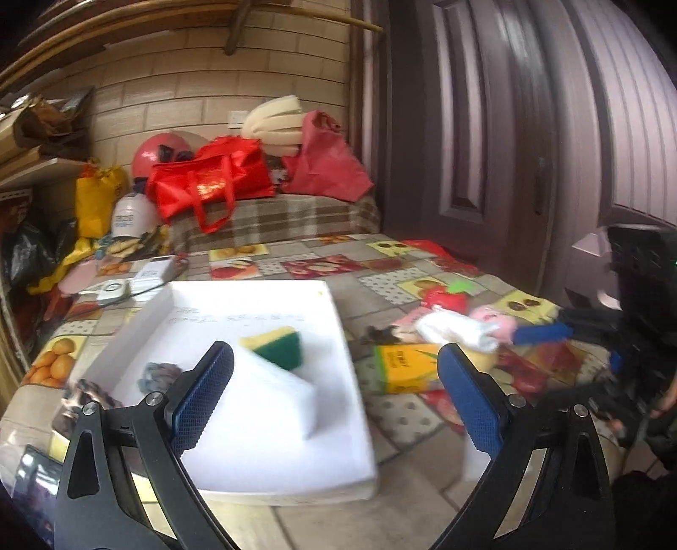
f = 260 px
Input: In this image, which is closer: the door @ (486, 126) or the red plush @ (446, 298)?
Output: the red plush
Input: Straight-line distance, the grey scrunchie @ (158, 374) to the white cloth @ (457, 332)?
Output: approx. 28.2 centimeters
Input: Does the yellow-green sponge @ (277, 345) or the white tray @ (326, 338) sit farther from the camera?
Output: the white tray
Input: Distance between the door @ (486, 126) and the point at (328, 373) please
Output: approx. 90.5 centimeters
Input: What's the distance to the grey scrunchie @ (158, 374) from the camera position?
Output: approx. 17.6 centimeters
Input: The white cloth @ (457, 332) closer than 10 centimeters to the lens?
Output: no
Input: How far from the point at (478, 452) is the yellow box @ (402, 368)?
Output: approx. 11.0 centimeters
